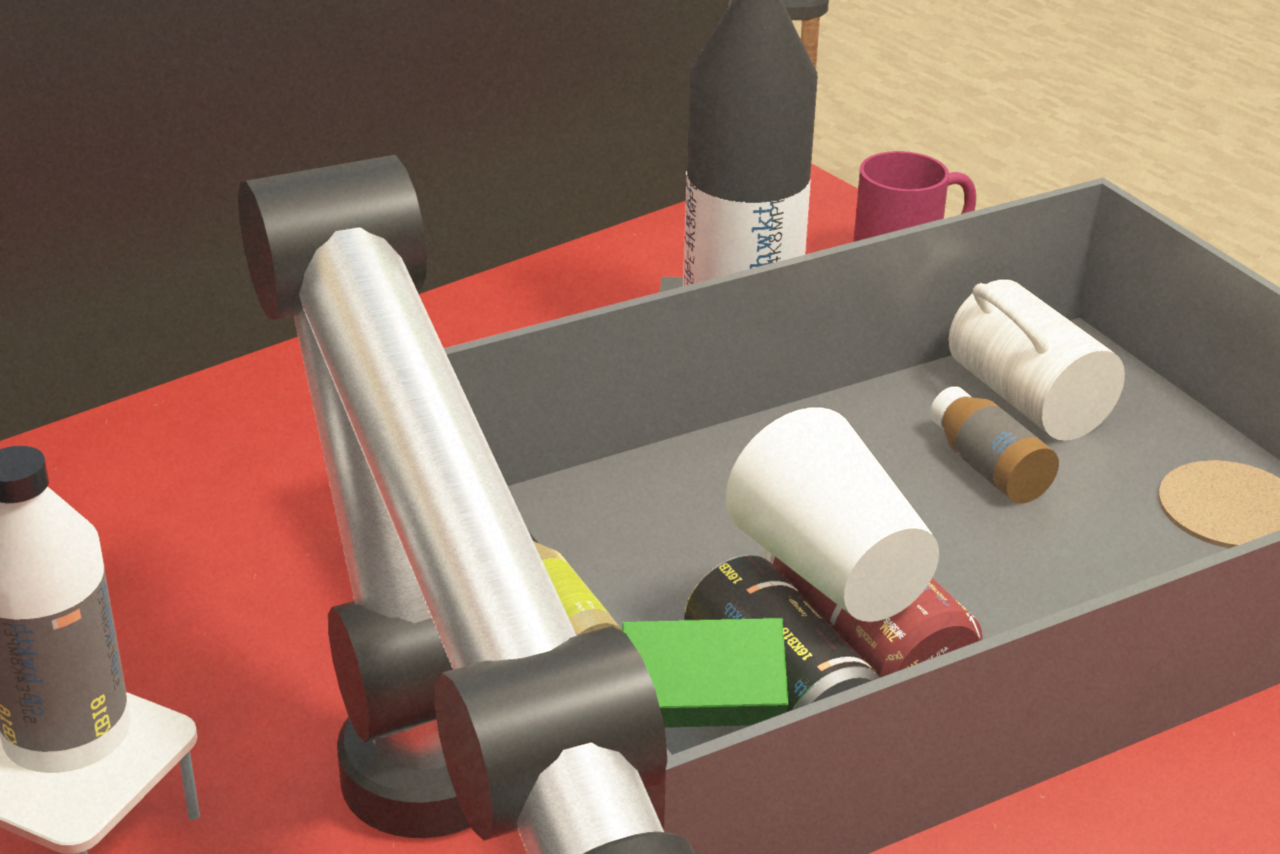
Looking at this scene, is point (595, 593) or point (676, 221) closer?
point (595, 593)

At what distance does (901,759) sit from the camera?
101.6 cm

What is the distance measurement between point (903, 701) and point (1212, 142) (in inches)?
113.79

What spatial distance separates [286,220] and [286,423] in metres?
0.43

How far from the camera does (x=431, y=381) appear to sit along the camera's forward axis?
920 mm

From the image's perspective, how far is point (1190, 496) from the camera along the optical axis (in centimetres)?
131.2

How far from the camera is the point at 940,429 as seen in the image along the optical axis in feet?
4.53

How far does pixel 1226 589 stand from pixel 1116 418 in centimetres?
32.8

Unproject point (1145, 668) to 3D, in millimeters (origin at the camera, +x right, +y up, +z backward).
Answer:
(284, -136, -1085)

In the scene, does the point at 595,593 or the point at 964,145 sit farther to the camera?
the point at 964,145

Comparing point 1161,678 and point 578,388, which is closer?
point 1161,678

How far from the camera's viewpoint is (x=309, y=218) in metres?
0.97

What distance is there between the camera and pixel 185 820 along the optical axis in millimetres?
1058

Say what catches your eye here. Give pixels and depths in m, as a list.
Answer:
- mug (1036, 359): 1.348 m
- box (714, 669): 1.044 m

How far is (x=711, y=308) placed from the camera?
1.32m

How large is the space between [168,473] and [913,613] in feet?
1.76

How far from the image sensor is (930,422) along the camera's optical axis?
4.556ft

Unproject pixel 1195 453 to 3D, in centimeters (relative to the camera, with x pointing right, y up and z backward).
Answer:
(39.1, -1.9, -136.2)
